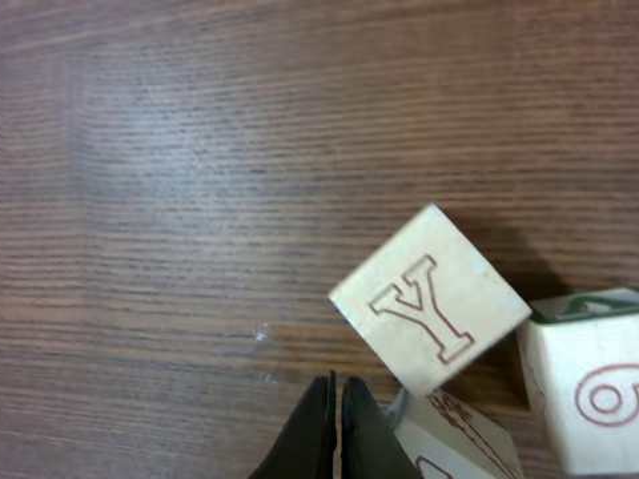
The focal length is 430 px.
**What depth would a depth sensor at the camera report for the point at [439, 52]? Answer in millimetres.**
114

**What depth would a depth sensor at the camera report for the numbered cube near [621, 391]? Answer in millimetres.**
79

**What depth would a depth sensor at the camera report for the point at [465, 411]? Answer in millimetres.**
108

**What depth would a depth sensor at the camera report for the point at [111, 269]? Answer in millimetres.**
144

**What depth would a depth sensor at the camera report for the point at [39, 204]? Answer in millimetres.**
151

**What depth would a depth sensor at the camera report for the point at [64, 169]? Answer in millimetres.**
148

**Nearer to camera: the point at [124, 302], or the point at [490, 125]?**
point at [490, 125]

**Work out how far the numbered cube near [621, 391] is from the point at [111, 269]. Answer in millimetres.**
142

